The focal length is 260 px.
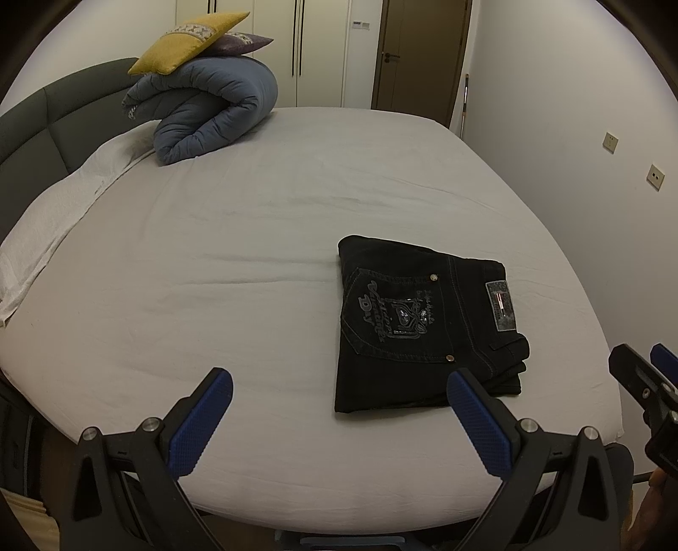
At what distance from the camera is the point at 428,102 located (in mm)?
2019

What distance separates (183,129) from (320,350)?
1.00m

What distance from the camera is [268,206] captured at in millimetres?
527

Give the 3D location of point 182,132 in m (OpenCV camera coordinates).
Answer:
(-0.624, -0.618, 0.719)

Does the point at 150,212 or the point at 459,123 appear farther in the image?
the point at 459,123

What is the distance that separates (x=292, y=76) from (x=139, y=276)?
212.2 cm

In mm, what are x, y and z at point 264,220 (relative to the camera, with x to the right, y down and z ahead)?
(-158, -146, 492)

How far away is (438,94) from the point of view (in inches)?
76.20

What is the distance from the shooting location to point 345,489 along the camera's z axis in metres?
0.21

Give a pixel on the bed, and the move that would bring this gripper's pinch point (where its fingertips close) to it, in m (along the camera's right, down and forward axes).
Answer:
(254,219), offset (-0.180, -0.183, 0.361)

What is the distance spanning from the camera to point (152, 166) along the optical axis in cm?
72.2

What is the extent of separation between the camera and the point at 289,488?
201mm

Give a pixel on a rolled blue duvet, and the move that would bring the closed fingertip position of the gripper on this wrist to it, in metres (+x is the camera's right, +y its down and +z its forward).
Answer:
(212,108), offset (-0.500, -0.737, 0.582)

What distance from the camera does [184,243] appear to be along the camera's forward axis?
0.43 metres

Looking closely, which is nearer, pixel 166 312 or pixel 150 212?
pixel 166 312

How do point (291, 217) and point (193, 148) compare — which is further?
point (193, 148)

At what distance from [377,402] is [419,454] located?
8.0 centimetres

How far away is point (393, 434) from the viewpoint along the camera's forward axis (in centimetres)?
24.9

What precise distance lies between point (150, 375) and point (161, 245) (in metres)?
0.29
